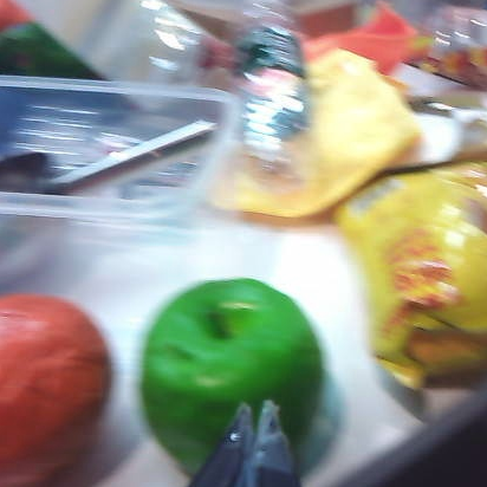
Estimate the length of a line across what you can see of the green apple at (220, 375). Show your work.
Actual size ≈ 7.3 cm
Endpoints: (140, 381), (325, 369)
Size in pixels = √((325 - 140)² + (381 - 369)²) = 185 px
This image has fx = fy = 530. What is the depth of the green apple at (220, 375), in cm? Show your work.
Distance = focal length × actual size / size in pixels = 530 × 7.3 / 185 = 20.9 cm
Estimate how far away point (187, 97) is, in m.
0.344
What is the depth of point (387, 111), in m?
0.388
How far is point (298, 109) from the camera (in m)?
0.363
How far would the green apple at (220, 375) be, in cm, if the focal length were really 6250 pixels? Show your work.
Distance = focal length × actual size / size in pixels = 6250 × 7.3 / 185 = 246.6 cm
